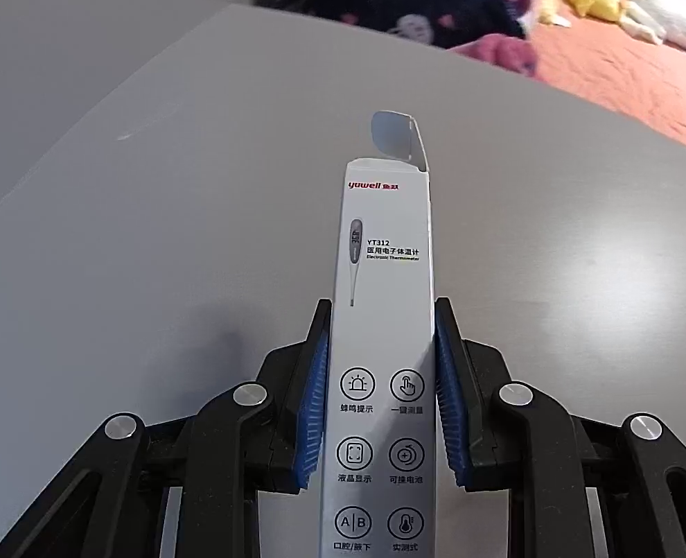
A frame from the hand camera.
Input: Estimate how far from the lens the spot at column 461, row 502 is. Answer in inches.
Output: 6.5 inches.
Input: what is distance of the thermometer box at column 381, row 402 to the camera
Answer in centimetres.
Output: 9.8 centimetres.
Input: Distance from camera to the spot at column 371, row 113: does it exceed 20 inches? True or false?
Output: False.
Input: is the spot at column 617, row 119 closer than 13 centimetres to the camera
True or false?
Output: False.
